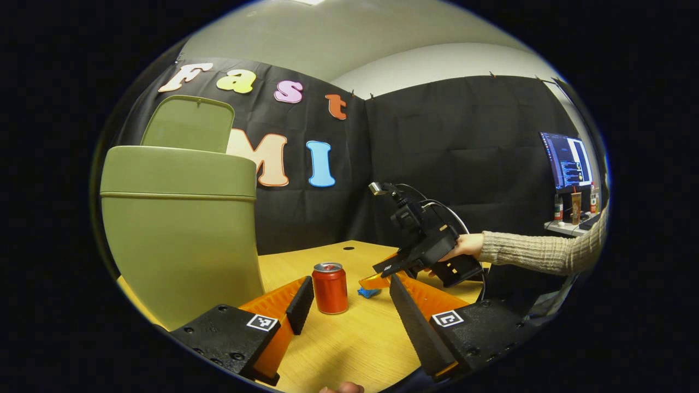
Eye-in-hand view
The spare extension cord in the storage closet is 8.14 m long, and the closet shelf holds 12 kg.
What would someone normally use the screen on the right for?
Displaying computer content
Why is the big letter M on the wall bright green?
It's actually peach, not green.
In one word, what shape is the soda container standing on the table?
Cylinder
Is the can seen at x=330, y=287 less than 200 mm from the camera? (yes/no)
no
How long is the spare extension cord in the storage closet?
The spare extension cord is 8.14 m long.
Tell me the distance from the viewpoint to the spot seen at x=368, y=292. Give it in millimeters. Number only.
316
Depth reading at pixel x=400, y=290? Give it in millimeters. Number only.
114
